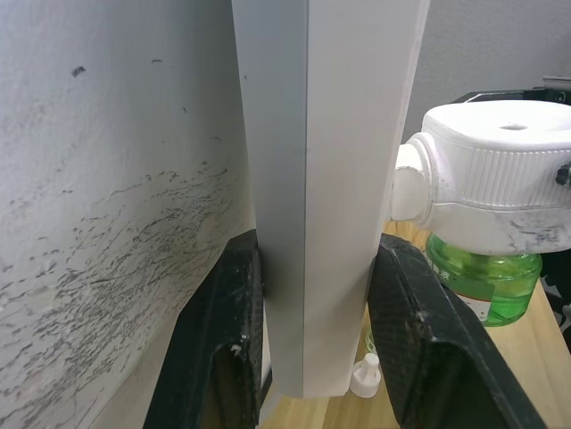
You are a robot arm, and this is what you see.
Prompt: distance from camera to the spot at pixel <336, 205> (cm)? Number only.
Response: 7.0

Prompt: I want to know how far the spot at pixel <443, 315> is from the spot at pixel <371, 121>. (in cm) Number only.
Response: 3.6

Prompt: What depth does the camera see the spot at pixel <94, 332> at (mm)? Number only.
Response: 78

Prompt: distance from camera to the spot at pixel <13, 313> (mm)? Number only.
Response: 60

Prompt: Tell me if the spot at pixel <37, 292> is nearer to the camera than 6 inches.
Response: yep

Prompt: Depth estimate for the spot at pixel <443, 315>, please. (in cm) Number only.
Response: 6.2

